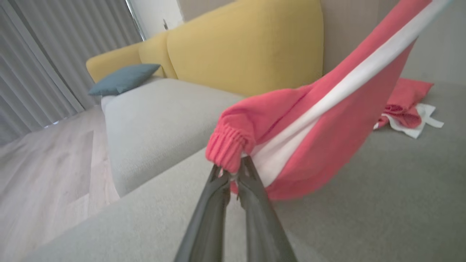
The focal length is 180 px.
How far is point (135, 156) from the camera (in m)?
0.529
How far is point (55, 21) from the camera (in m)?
2.355
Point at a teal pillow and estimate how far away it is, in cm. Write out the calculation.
Pixel: (126, 78)
Edge pixels: (88, 94), (159, 65)
Apparent size = √((159 - 88)² + (94 - 65)²) = 77 px
Actual size ≈ 64.7 cm
Distance = focal length · actual size / apparent size = 180 · 64.7 / 77 = 151.2 cm
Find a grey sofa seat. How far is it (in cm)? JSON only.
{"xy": [162, 115], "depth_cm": 68.9}
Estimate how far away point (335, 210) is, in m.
0.223
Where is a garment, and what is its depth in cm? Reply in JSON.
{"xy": [301, 127], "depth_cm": 11.0}
